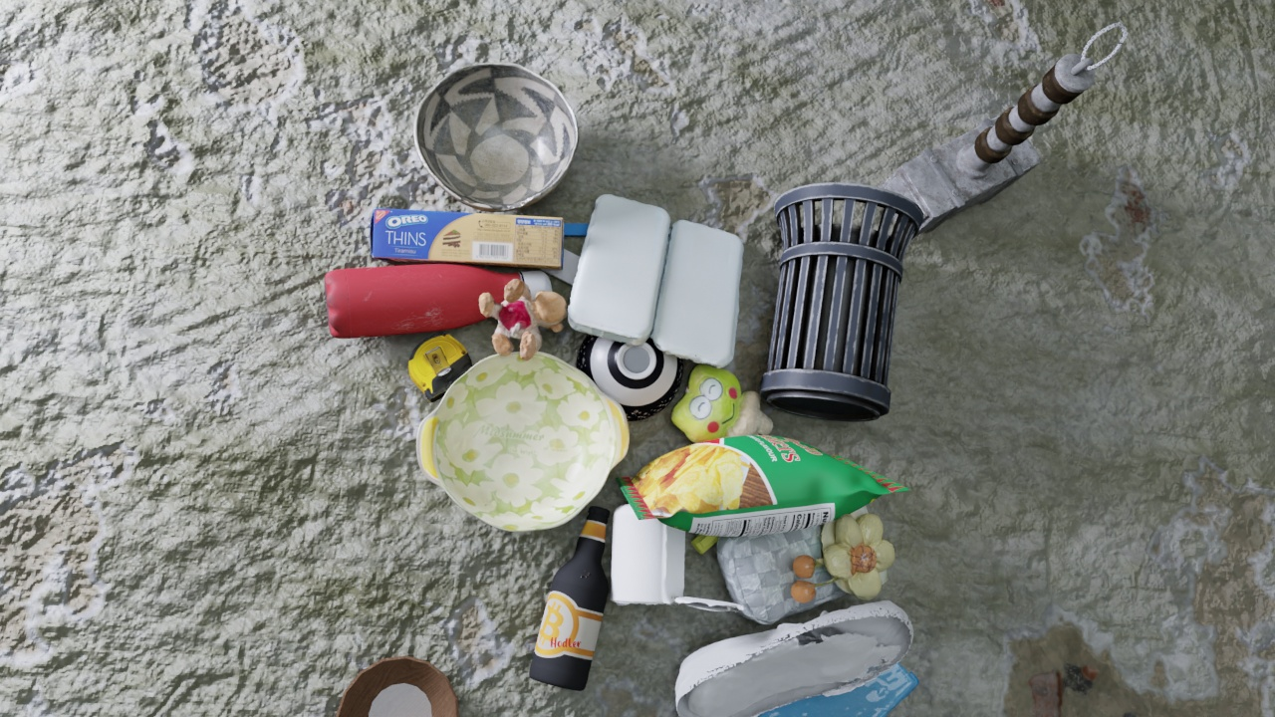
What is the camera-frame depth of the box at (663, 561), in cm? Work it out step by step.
Edge pixels: (617, 604), (739, 604)
Physical size across the view ~ 12.4 cm
Size in the image = 739 - 617 = 122 px
Focal length ~ 910 px
Depth = focal length * physical size / size in the image = 910 * 12.4 / 122 = 92.5 cm
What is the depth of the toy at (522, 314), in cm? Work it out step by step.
Edge pixels: (478, 305), (567, 305)
Physical size across the view ~ 9.3 cm
Size in the image = 567 - 478 = 89 px
Depth = focal length * physical size / size in the image = 910 * 9.3 / 89 = 95.1 cm
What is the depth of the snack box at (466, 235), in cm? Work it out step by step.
Edge pixels: (370, 233), (562, 242)
Physical size across the view ~ 21.1 cm
Size in the image = sqrt((562 - 370)**2 + (242 - 233)**2) = 192 px
Depth = focal length * physical size / size in the image = 910 * 21.1 / 192 = 100.0 cm
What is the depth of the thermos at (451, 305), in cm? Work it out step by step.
Edge pixels: (326, 304), (550, 288)
Physical size across the view ~ 24.2 cm
Size in the image = sqrt((550 - 326)**2 + (304 - 288)**2) = 225 px
Depth = focal length * physical size / size in the image = 910 * 24.2 / 225 = 97.9 cm
